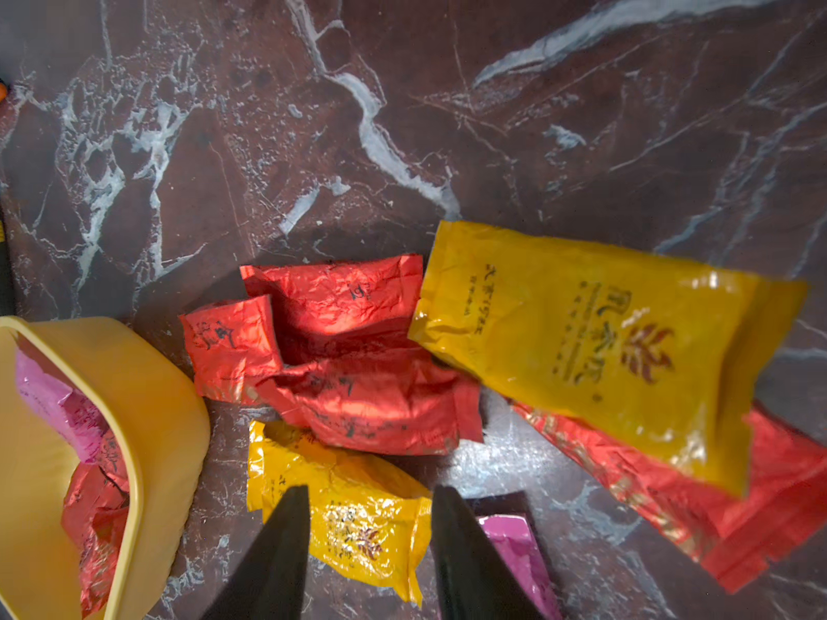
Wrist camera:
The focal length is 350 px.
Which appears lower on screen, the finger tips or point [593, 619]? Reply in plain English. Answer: In the shot, point [593, 619] appears lower than the finger tips.
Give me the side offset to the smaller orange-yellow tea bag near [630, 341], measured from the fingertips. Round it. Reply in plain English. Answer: 7 centimeters to the right to line up with the smaller orange-yellow tea bag near [630, 341].
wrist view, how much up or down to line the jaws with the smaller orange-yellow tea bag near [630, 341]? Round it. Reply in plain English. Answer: Shift 4 centimeters up to line up.
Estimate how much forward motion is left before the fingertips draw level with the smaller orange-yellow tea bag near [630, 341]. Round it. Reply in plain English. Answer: Roughly 2 centimeters ahead of the tips.
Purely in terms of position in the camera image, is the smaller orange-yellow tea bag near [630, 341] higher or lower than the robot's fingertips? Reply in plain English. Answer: In the camera image, the smaller orange-yellow tea bag near [630, 341] appears higher than the robot's fingertips.
